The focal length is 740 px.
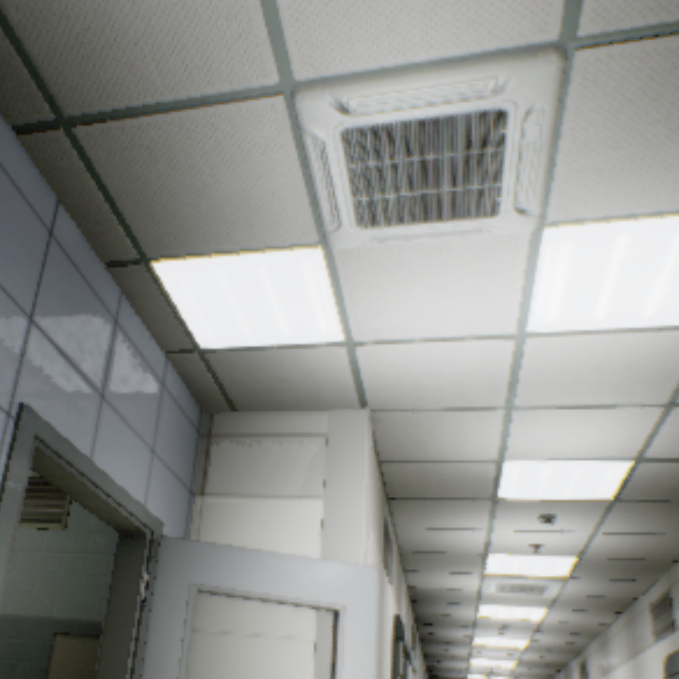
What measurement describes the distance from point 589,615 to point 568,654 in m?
4.12

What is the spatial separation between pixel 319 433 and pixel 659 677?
643cm

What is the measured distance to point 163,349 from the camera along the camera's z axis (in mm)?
4939

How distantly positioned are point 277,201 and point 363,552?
2.60 m

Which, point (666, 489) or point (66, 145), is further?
point (666, 489)

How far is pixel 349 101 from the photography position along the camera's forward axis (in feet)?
10.2

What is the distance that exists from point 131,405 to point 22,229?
1.43m

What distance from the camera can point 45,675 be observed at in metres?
4.83

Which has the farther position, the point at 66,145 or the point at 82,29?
the point at 66,145

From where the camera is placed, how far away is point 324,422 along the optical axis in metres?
5.65

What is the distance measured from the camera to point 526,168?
11.3 ft

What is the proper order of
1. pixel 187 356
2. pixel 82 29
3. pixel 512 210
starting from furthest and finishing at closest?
pixel 187 356, pixel 512 210, pixel 82 29

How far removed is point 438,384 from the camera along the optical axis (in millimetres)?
5257

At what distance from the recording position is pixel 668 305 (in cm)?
440

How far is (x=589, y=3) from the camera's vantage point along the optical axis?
2.85 meters

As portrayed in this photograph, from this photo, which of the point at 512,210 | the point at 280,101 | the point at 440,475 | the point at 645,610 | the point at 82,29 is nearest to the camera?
the point at 82,29

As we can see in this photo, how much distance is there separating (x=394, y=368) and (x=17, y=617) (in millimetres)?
3328

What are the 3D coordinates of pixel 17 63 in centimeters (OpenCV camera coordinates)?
(-130, -109, 298)

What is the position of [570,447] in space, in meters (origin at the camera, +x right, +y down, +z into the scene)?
(1.73, 0.88, 6.10)

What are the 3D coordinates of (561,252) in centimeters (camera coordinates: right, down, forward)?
(105, -39, 400)

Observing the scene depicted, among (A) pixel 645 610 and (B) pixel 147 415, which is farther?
(A) pixel 645 610

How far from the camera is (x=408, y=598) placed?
440 inches

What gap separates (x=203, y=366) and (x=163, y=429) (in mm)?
528
